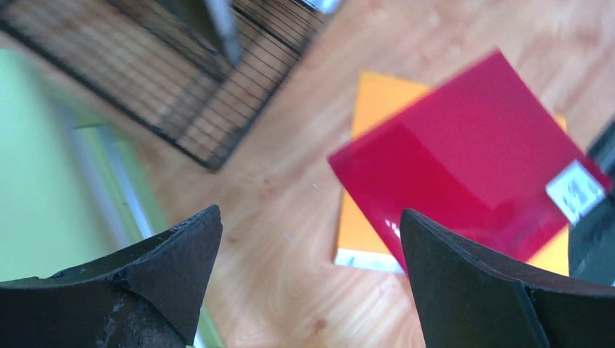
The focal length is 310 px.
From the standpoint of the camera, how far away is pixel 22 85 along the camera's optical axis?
182mm

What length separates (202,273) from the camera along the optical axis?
0.123m

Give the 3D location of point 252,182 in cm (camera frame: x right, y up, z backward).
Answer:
(-7.1, -0.6, -37.1)

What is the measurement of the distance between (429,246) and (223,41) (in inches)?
11.36

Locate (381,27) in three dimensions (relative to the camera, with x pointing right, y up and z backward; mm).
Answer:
(94, 206, -429)

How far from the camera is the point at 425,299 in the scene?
11.7 cm

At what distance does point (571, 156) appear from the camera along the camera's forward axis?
0.440m

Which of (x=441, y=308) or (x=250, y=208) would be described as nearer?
(x=441, y=308)

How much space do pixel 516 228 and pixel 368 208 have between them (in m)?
0.202

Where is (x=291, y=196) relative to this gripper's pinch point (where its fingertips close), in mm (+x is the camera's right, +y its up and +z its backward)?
(-24, -6, -227)

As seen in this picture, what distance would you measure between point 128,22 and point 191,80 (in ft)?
0.335

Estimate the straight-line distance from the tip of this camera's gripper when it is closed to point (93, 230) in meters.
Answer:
0.130

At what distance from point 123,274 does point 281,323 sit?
0.318m

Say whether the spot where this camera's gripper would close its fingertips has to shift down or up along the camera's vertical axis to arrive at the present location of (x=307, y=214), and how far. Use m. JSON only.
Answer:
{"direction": "down", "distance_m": 0.027}

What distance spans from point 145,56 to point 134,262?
1.196 ft

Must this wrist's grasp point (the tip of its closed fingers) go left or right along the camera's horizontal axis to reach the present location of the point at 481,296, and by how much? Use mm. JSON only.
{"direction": "right", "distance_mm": 45}

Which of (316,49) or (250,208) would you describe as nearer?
(250,208)

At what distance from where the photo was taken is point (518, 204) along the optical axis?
1.357 ft

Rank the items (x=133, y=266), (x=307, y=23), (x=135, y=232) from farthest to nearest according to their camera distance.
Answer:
(x=307, y=23) > (x=135, y=232) > (x=133, y=266)

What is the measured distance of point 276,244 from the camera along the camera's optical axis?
36.6 cm

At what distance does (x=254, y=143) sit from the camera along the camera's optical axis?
1.238ft

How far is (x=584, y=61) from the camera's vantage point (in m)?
0.483

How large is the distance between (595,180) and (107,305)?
0.577 meters

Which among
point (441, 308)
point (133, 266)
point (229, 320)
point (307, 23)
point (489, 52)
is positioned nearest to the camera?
point (133, 266)

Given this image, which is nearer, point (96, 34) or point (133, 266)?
point (133, 266)

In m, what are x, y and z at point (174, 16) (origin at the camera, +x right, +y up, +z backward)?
(-0.170, 0.197, -0.381)

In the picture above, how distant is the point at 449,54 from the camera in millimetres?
442
